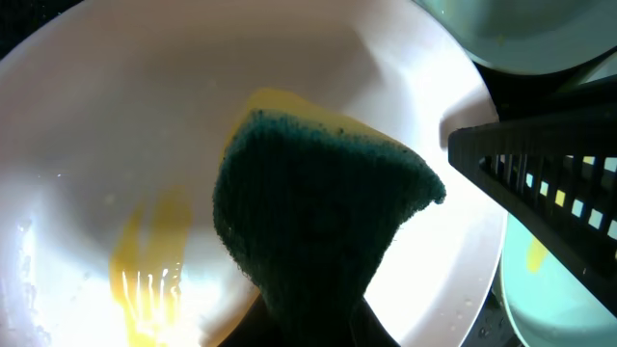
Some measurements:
Q1. Please estimate how far the sponge seen at column 318, row 212 lies from the spot at column 61, row 294. Use cm. Tell me briefly.
A1. Close to 8.1 centimeters.

Q2. Please estimate how far the spot at column 294, row 78 lies from the spot at column 436, row 221. Use cm. Tell me briefly.
A2. Close to 8.7 centimeters.

Q3. Please estimate how far the spot at column 519, row 71 lies from the spot at column 544, row 72. Use cm. Tell me briefly.
A3. Close to 1.3 centimeters.

Q4. Please estimate how far the spot at column 144, row 168 lies from the spot at column 38, row 166. Use cm. Tell me briefly.
A4. Close to 2.4 centimeters.

Q5. Tell me the distance from the camera to the spot at column 544, row 72. Use cm. Answer in a sentence.
A5. It's roughly 13.2 centimeters from the lens.

Q6. What's the depth of the sponge seen at column 318, row 212 in this frame? Use cm. Answer in a sentence.
A6. It's about 6.6 centimeters away.

Q7. Which is at a greater distance from the camera, the spot at column 436, row 221 or the spot at column 38, row 166? Answer in a sentence.
A7. The spot at column 436, row 221 is deeper.

